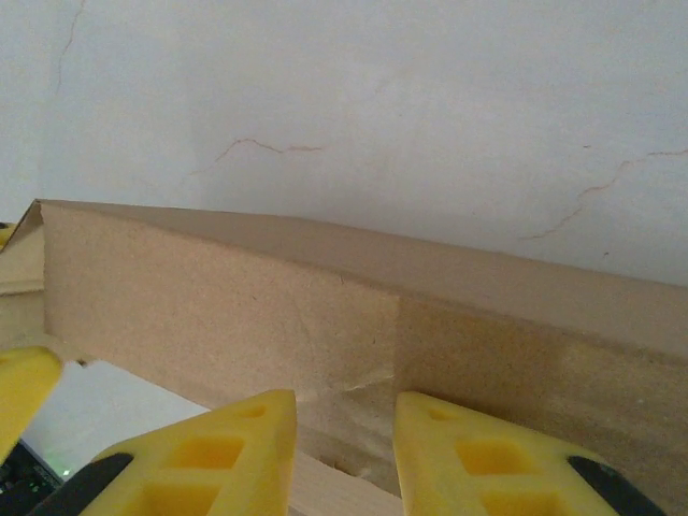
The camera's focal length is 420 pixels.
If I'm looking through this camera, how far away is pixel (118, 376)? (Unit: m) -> 0.391 m
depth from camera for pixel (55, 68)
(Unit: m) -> 0.384 m
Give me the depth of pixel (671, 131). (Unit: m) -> 0.186 m
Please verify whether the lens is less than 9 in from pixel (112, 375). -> No
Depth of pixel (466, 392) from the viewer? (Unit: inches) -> 3.3 in
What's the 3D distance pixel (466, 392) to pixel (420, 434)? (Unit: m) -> 0.017 m
